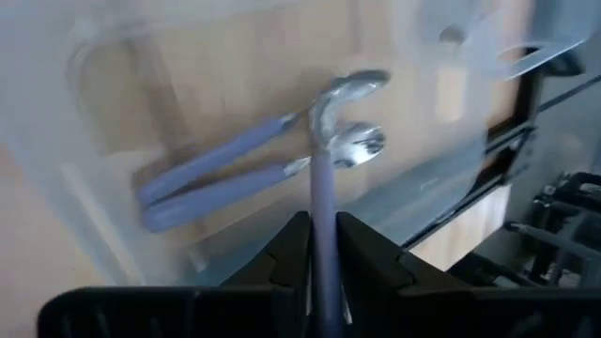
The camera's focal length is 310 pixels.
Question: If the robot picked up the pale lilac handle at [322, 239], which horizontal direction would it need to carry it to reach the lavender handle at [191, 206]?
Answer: left

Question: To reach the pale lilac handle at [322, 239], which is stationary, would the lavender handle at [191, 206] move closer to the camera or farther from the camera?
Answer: closer

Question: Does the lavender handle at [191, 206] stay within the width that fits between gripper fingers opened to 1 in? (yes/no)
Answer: yes

